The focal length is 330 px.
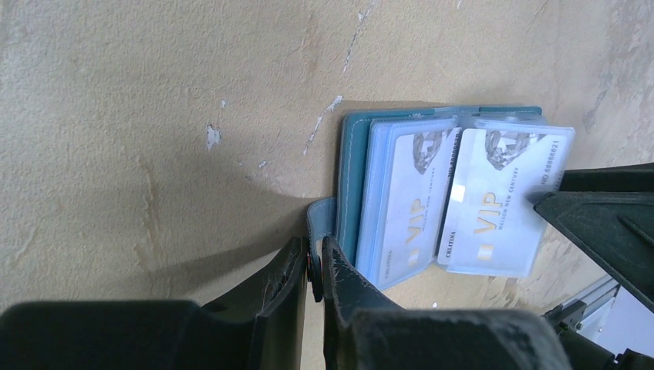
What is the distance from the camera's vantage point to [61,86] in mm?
92

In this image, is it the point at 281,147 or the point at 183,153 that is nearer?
the point at 183,153

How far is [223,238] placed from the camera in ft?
0.44

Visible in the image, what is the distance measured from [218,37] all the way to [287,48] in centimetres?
2.6

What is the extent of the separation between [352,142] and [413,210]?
0.188ft

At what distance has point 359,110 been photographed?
0.501ft

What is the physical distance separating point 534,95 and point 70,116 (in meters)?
0.27

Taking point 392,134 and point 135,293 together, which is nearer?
point 135,293

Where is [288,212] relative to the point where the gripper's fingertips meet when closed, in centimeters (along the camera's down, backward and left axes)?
(-1.4, -0.1, 1.2)

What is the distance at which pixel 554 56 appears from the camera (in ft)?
0.77

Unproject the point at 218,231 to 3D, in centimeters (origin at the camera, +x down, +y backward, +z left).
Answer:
(1.7, -13.3, 4.6)

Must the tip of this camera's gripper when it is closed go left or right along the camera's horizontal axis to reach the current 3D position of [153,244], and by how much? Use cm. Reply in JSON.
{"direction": "left", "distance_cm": 5.7}

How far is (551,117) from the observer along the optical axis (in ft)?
0.86

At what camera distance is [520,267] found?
20.4cm

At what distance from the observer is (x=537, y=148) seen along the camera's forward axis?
17.9cm

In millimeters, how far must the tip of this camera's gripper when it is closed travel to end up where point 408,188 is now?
56

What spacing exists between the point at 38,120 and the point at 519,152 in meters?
0.20

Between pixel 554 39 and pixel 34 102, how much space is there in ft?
0.93

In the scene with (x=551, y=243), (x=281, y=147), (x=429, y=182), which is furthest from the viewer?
(x=551, y=243)

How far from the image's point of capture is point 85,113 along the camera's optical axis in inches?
3.81

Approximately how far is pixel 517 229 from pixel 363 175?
0.353 ft

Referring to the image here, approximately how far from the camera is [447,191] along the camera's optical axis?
0.622ft

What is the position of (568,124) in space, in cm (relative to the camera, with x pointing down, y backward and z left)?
(-5.5, -28.4, -20.5)

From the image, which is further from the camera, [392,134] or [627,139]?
[627,139]

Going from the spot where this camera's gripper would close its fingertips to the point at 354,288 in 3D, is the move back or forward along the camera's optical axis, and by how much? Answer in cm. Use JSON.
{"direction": "back", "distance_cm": 6.2}

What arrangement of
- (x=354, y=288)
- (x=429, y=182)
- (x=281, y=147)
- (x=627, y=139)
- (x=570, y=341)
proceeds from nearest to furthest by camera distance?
(x=354, y=288) < (x=281, y=147) < (x=429, y=182) < (x=627, y=139) < (x=570, y=341)

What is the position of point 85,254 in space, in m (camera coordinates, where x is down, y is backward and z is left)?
(0.022, -0.109, 0.082)
